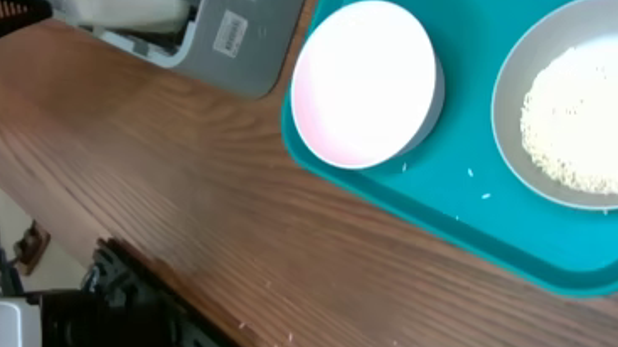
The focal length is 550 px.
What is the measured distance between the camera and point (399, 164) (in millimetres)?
426

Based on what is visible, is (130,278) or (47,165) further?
(47,165)

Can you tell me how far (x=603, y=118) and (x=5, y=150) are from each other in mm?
799

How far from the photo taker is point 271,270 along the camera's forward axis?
0.50 metres

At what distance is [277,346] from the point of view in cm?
48.7

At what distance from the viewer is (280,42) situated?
49.8 centimetres

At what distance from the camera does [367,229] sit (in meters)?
0.44

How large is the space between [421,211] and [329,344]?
0.469 feet

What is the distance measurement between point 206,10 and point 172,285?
292 mm

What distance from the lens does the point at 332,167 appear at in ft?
1.49

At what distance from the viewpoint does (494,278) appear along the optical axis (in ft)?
1.25

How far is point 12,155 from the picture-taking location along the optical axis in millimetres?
805

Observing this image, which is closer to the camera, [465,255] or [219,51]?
[465,255]

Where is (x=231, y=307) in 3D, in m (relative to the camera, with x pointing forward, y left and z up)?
(0.523, 0.076, -0.131)

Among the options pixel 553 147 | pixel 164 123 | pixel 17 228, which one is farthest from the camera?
pixel 17 228

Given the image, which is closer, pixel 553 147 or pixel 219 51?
pixel 553 147

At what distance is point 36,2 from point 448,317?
0.43 metres

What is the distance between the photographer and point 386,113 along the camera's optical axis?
406mm

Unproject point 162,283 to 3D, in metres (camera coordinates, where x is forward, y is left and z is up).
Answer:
(0.577, 0.157, -0.119)

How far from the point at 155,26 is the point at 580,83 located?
1.111 feet

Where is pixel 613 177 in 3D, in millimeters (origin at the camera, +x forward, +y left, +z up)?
(327, -182, -3)

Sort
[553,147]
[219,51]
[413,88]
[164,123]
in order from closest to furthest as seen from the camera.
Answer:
[553,147] < [413,88] < [219,51] < [164,123]

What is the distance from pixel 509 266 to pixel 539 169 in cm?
6.6
